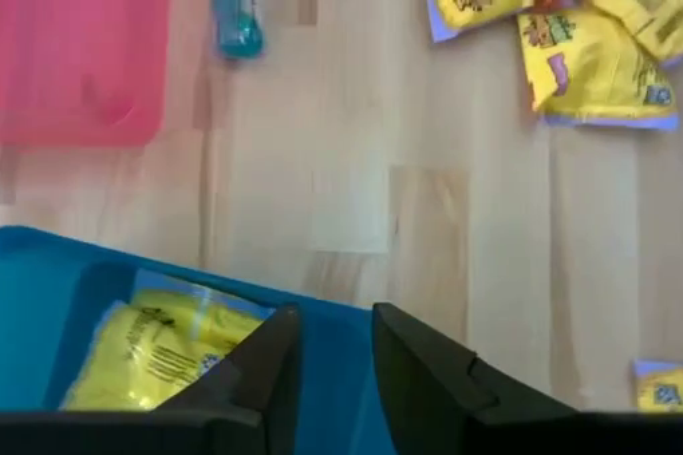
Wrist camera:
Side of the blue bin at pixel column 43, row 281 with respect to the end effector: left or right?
left

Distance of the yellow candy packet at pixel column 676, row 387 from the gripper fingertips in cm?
roughly 21.9 cm

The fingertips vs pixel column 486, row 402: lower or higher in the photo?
higher

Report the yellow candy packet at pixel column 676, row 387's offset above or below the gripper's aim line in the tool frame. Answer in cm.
down by 8.7 cm

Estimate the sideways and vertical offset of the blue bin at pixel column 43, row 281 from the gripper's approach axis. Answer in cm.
left by 13.4 cm, down by 3.3 cm

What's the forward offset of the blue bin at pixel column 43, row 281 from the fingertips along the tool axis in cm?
roughly 9.3 cm

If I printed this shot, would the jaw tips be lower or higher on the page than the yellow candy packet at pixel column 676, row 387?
higher

